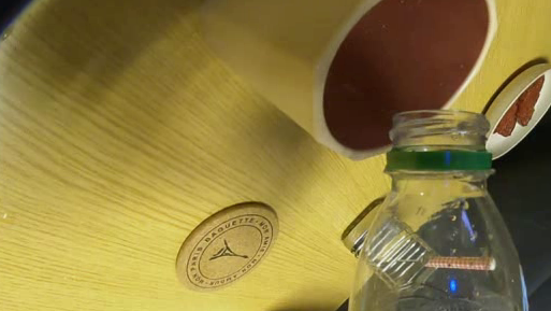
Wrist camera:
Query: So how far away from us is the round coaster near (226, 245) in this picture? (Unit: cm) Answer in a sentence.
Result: Looking through the camera, the round coaster near (226, 245) is about 27.5 centimeters away.
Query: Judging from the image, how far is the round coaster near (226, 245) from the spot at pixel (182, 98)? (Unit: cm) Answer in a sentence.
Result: The real-world distance between the round coaster near (226, 245) and the spot at pixel (182, 98) is approximately 14.1 centimeters.
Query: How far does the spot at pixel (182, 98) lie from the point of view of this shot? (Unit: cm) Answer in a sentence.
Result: Seen from the camera, the spot at pixel (182, 98) lies at a depth of 19.6 centimeters.
